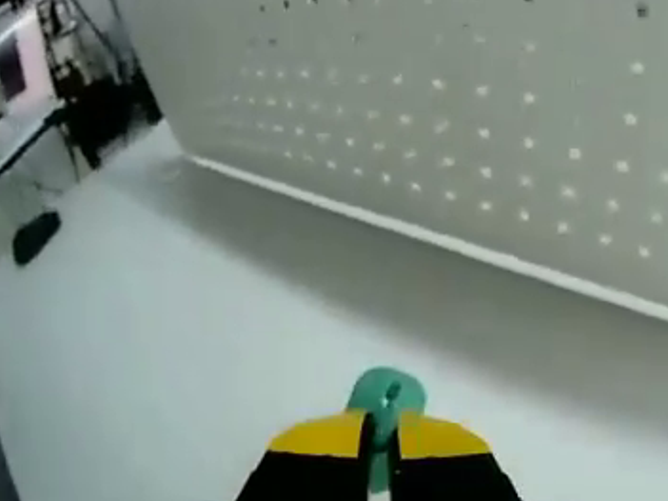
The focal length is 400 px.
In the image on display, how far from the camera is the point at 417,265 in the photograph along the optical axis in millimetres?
282

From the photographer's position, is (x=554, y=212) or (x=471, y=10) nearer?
(x=471, y=10)

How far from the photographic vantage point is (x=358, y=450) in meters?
0.085

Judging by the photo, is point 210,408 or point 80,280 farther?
point 80,280

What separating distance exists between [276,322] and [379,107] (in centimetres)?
16.1

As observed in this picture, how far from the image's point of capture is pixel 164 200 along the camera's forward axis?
0.448 meters

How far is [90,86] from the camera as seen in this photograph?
3587mm

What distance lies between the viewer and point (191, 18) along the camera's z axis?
11.59 inches

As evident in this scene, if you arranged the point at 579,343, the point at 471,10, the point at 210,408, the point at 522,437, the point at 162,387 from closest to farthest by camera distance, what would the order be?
the point at 471,10 → the point at 522,437 → the point at 579,343 → the point at 210,408 → the point at 162,387

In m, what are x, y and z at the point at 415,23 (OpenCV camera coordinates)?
(0.040, -0.116, 0.180)

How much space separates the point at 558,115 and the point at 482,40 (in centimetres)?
5.2

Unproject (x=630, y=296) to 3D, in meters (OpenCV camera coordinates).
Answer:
(0.184, 0.032, 0.202)

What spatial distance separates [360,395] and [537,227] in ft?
0.522

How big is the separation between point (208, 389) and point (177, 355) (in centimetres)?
4.4

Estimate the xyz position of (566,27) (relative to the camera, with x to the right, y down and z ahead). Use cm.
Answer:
(9.7, -9.5, 13.1)

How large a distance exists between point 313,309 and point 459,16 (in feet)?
0.681

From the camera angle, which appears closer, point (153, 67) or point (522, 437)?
point (522, 437)

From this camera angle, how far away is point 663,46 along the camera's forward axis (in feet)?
0.347

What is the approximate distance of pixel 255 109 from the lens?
328 mm

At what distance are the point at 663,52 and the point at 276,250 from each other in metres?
0.300

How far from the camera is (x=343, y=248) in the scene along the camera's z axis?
1.032 ft

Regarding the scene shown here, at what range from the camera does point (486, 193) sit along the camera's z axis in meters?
0.230

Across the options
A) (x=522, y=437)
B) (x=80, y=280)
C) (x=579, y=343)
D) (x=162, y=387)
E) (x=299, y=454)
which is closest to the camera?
(x=299, y=454)
